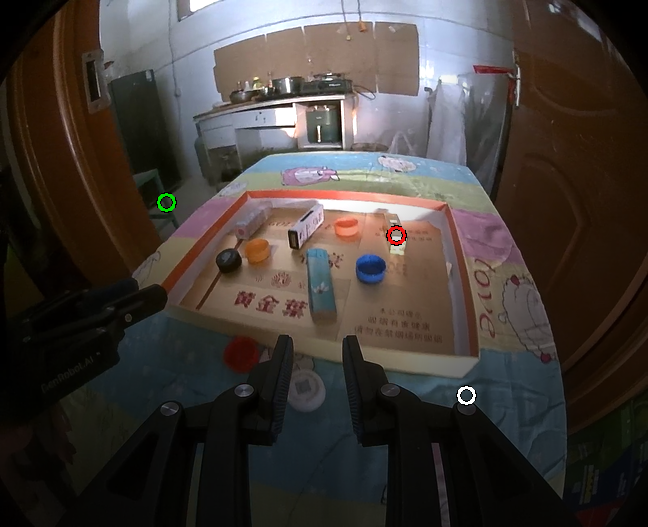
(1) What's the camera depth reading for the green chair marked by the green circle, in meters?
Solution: 1.439
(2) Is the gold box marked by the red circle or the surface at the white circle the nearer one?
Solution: surface at the white circle
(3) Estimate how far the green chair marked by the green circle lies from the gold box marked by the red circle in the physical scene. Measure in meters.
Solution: 1.706
